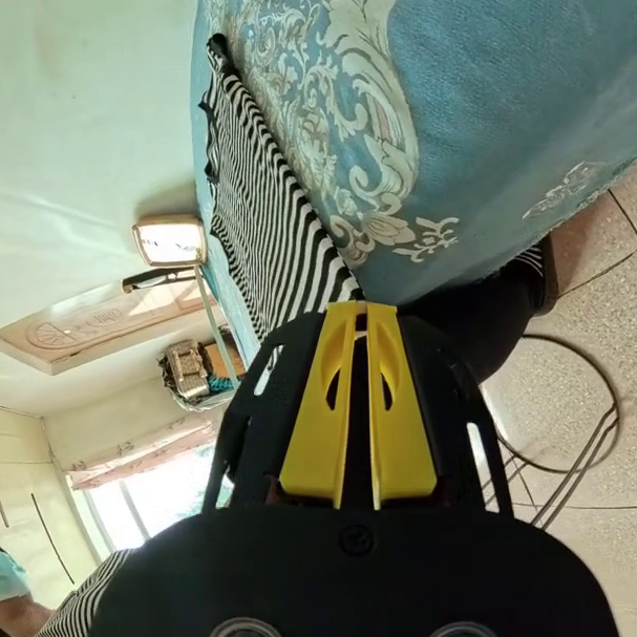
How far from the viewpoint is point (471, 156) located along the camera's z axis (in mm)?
115

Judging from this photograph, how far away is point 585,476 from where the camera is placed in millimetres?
455

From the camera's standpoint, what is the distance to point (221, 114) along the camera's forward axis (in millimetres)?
458

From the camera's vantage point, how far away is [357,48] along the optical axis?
10.9 cm

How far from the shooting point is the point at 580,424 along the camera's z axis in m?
0.459

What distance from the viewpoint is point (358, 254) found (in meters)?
0.203

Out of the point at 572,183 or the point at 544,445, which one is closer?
the point at 572,183

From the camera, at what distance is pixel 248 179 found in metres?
0.392

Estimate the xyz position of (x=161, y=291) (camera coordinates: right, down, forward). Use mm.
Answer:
(-1077, -179, 1863)

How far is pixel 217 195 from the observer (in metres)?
0.725

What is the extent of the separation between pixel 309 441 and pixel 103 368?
3009 mm

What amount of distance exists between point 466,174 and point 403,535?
0.152 m

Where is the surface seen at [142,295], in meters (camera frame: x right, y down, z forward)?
(-1.188, -0.147, 1.795)

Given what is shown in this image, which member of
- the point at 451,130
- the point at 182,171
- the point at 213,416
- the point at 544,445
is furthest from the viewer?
the point at 213,416

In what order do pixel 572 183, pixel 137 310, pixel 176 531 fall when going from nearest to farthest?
1. pixel 176 531
2. pixel 572 183
3. pixel 137 310

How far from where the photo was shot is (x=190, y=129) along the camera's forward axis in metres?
0.870

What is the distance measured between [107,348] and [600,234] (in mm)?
2892

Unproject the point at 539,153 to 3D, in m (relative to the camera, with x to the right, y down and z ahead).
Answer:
(0.111, -0.085, 0.109)

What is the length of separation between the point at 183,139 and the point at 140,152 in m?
0.165

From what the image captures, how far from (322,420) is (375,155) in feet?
0.429

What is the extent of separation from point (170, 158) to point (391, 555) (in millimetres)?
1252

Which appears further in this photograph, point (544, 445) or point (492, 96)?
point (544, 445)

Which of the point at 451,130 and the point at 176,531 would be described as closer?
the point at 176,531
